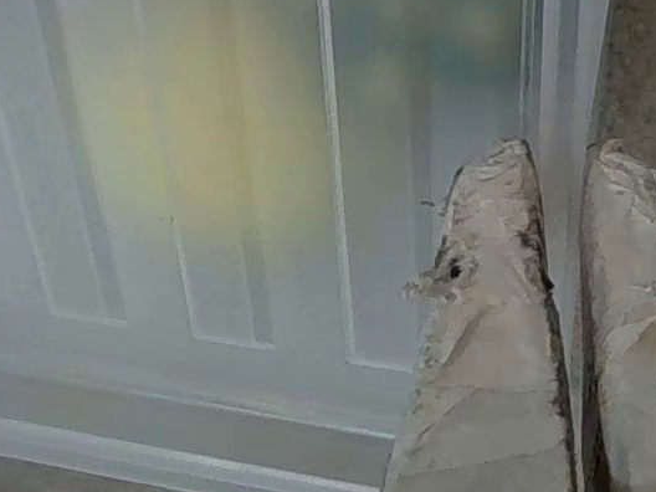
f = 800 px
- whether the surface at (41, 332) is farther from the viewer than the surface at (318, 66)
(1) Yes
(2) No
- 1
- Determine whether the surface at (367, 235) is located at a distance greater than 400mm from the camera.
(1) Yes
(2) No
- 2
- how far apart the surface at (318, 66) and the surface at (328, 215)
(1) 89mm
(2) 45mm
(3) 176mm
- 2
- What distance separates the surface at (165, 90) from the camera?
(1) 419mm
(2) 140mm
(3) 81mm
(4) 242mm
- 4
